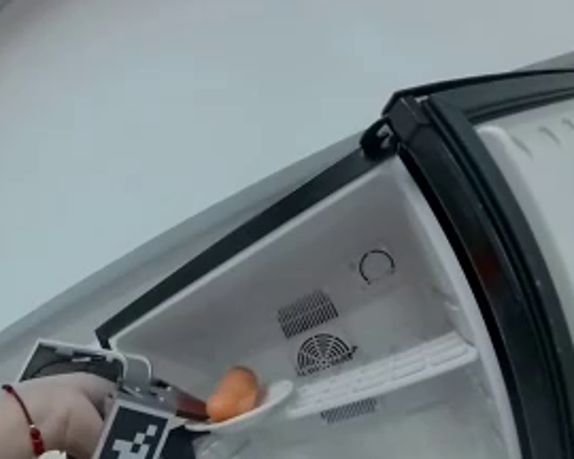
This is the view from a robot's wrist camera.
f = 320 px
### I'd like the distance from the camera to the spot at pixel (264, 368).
19.7 in from the camera.

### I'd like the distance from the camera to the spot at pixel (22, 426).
5.0 in from the camera.

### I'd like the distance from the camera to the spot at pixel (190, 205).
33.1 in from the camera.

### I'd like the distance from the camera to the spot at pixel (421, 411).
16.6 in from the camera.

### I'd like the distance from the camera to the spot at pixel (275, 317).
20.0 in from the camera.

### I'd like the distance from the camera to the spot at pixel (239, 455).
17.1 in from the camera.

